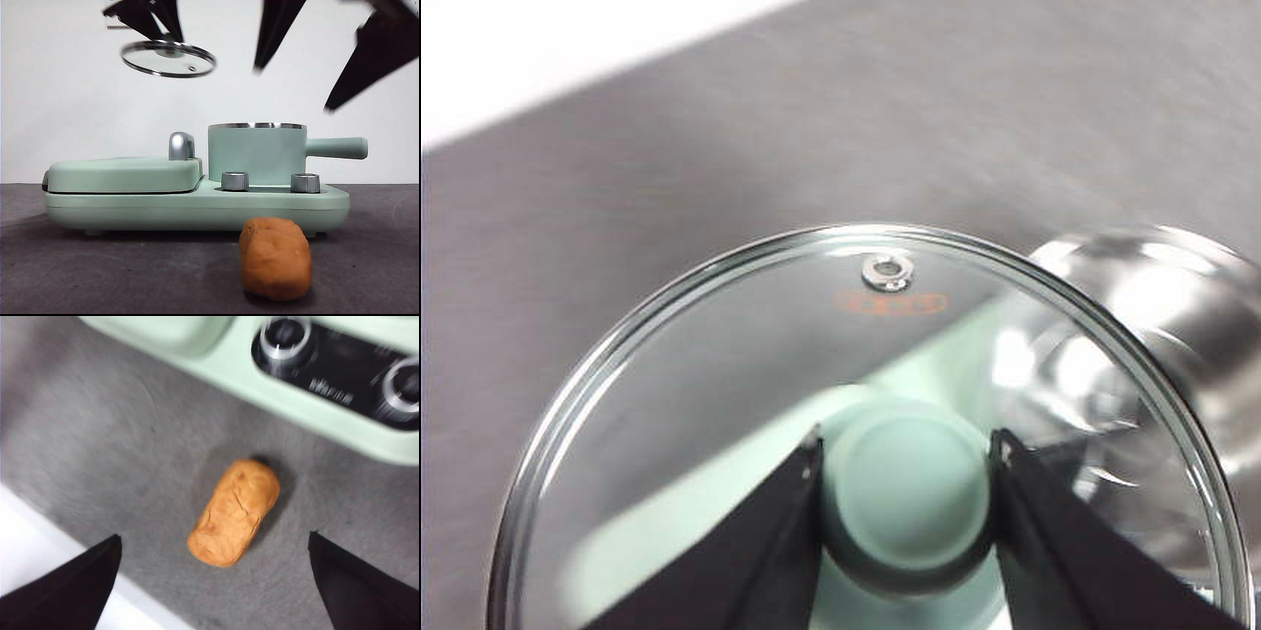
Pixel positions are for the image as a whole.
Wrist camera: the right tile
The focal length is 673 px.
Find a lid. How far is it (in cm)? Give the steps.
Location: (720, 383)
Edges: (534, 437), (1202, 437)
Size in pixels = 1202 - 534 = 668 px
Physical size ≈ 15.2 cm
Depth = focal length * physical size / size in pixels = 673 * 15.2 / 668 = 15.3 cm
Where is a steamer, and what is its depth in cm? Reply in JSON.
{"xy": [1209, 339], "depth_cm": 31.9}
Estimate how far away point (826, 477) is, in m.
0.111
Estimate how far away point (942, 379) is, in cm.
17.9
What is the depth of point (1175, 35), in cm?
57.5
